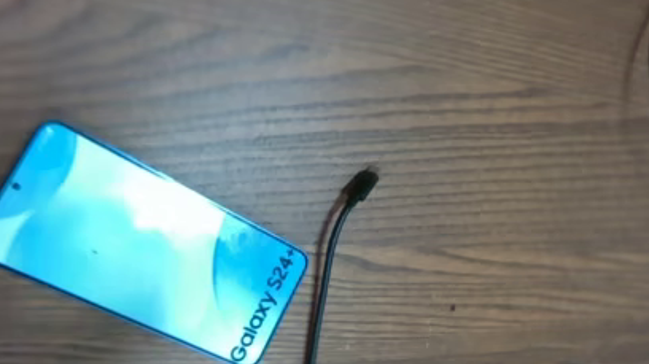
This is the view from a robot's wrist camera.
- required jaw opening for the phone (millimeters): 74
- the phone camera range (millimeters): 259
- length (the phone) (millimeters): 156
